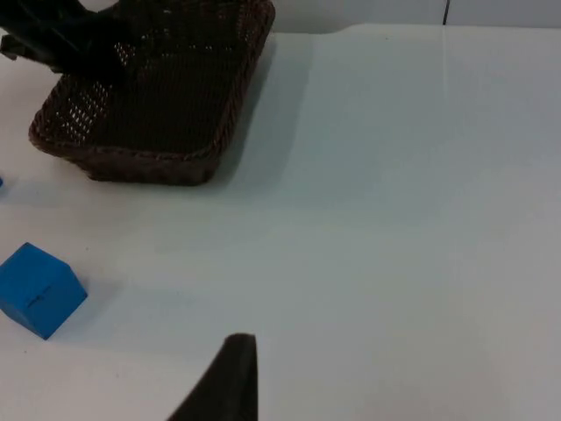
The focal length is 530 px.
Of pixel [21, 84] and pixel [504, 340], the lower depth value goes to pixel [504, 340].
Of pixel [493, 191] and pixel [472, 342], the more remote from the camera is pixel [493, 191].
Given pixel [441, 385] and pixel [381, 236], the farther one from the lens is pixel [381, 236].
